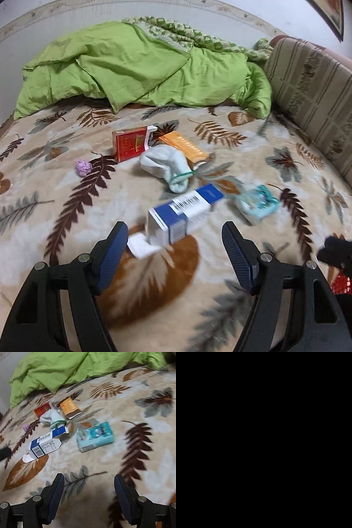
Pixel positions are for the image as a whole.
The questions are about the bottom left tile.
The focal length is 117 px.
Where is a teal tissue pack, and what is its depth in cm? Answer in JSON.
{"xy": [95, 435], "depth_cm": 24.4}
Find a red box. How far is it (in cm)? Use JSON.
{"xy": [42, 410], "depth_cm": 39.2}
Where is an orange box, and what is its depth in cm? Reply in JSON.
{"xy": [70, 407], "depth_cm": 35.6}
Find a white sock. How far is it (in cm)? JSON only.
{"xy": [52, 417], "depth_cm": 32.3}
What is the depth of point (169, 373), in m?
0.348
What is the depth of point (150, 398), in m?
0.289
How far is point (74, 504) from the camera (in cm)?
18.3
